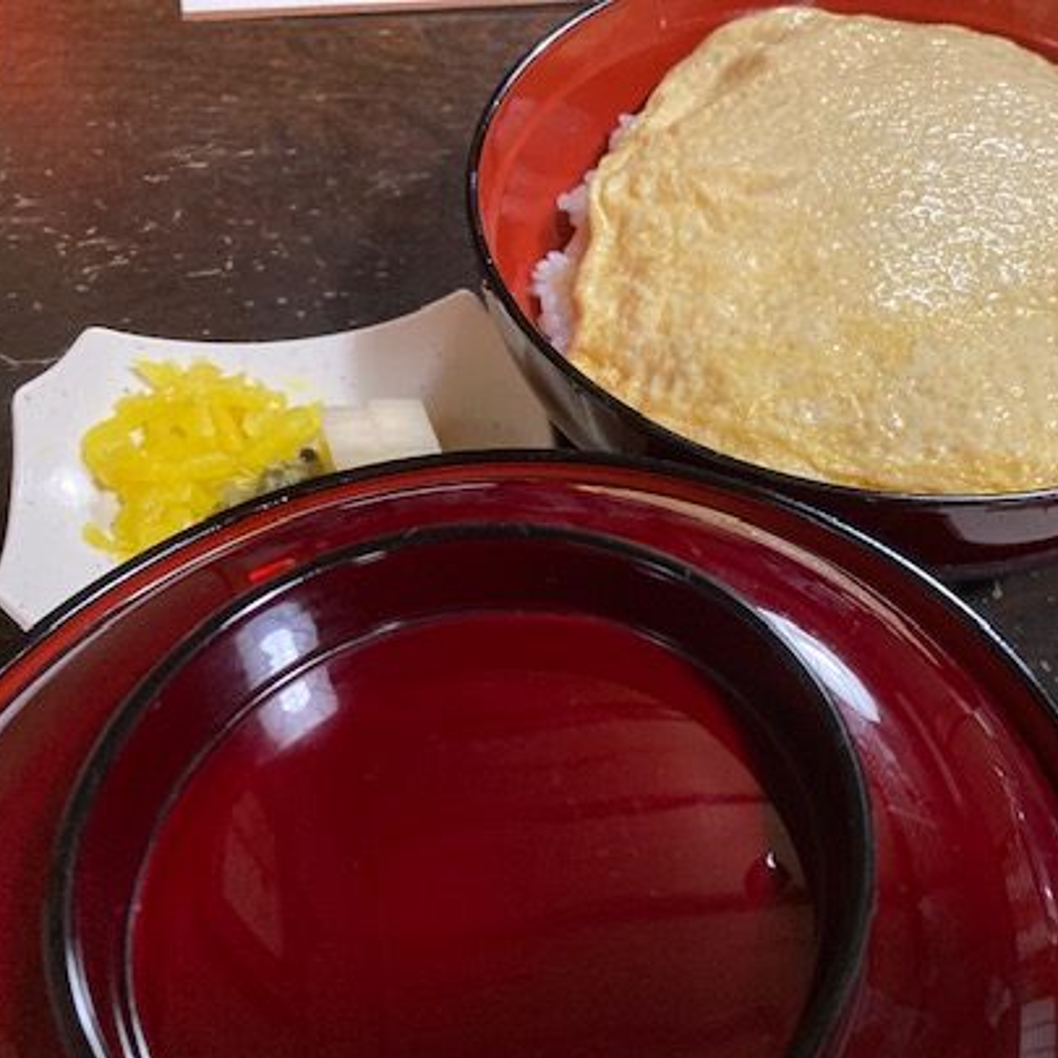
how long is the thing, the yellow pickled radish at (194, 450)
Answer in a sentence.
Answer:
I'd put the yellow pickled radish at (194, 450) at 3.9 centimeters.
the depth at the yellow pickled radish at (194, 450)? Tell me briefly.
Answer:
Around 34.6 centimeters.
